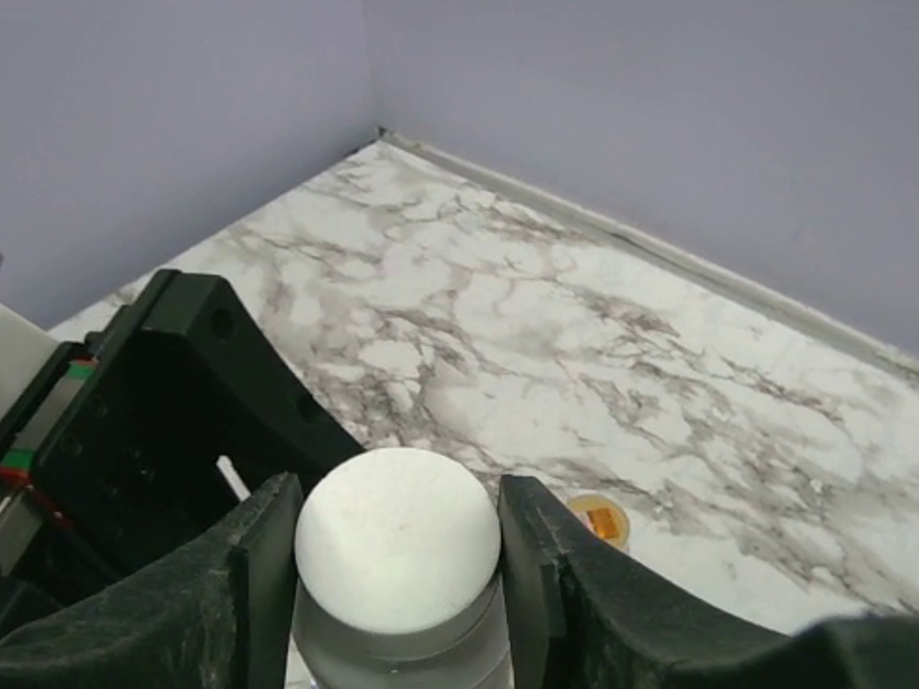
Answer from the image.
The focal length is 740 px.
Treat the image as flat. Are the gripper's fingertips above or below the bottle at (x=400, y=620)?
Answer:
above
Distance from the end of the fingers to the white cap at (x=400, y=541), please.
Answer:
~1.4 cm
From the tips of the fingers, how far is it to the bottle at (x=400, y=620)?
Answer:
~2.8 cm
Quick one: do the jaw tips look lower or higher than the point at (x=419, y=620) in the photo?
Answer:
higher
